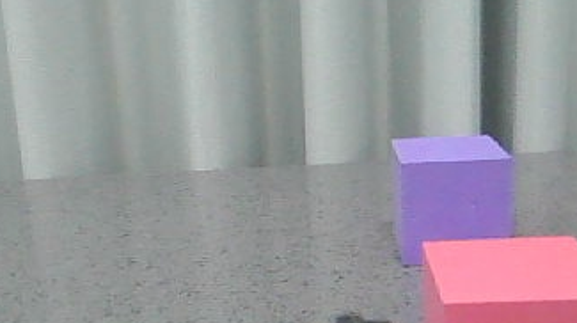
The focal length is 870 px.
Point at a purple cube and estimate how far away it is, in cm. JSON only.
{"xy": [455, 181], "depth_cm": 47.5}
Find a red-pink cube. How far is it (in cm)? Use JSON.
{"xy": [526, 315], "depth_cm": 28.8}
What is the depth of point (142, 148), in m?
0.743
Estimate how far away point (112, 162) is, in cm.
74.6
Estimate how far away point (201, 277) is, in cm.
48.6
